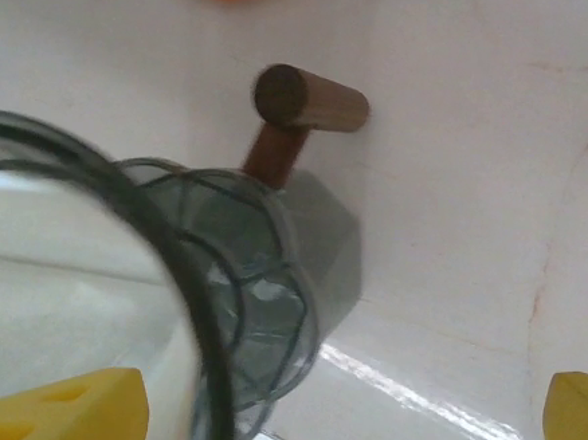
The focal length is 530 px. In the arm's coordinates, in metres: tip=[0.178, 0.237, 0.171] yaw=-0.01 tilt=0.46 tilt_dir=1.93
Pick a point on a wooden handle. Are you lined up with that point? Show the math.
Wooden handle: at (291, 97)
Where the gripper would land: (402, 265)
Gap right in the image: about -0.030 m
Gap up in the image: about 0.065 m
Image right, in the arm's axes = (cos(yaw), sin(yaw)) = (cos(-0.01), sin(-0.01)) = (1.000, -0.010)
Image up, in the arm's axes = (-sin(yaw), cos(yaw)) = (0.010, 1.000)
Move = gap right * image right + gap up * image up = -0.030 * (1.000, -0.010) + 0.065 * (0.010, 1.000) = (-0.029, 0.065) m
Target = tip + move = (0.178, 0.237) + (-0.029, 0.065) = (0.149, 0.302) m
Length of the move = sqrt((-0.029)^2 + 0.065^2) = 0.071 m
Lined up (within 0.02 m)? 0.071 >= 0.02, so no
